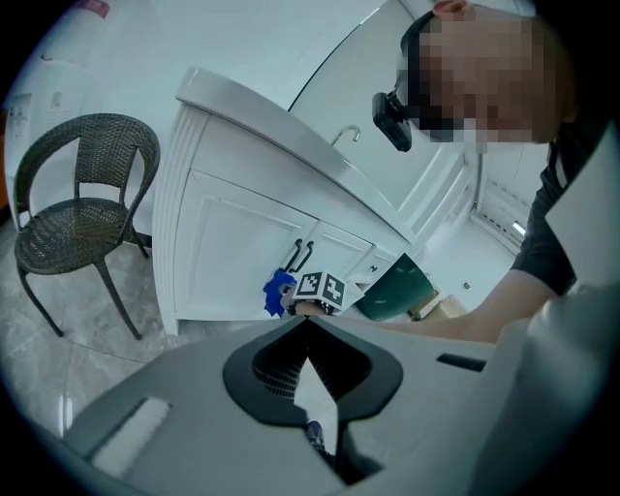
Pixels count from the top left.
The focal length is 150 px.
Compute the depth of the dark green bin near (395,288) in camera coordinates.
102.8 cm.

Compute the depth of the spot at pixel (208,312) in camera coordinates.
42.0 cm.

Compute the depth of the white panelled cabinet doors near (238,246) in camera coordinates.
32.4 cm.

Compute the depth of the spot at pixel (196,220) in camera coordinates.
24.1 cm.

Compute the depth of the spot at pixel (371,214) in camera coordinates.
44.1 cm.

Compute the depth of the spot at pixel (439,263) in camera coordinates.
249.3 cm.

